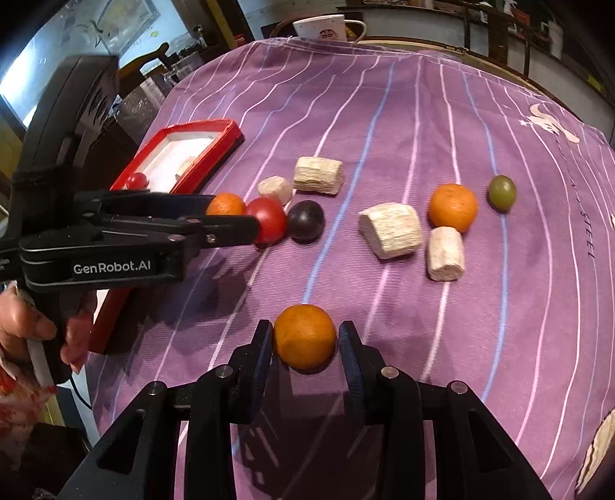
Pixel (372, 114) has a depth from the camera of 20.8 centimeters.
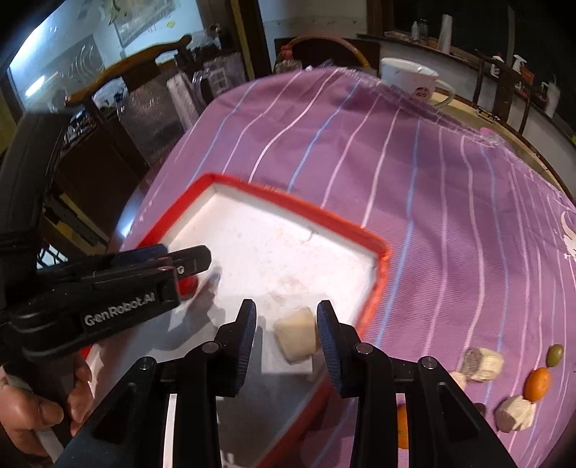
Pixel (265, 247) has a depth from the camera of 19.7 centimeters.
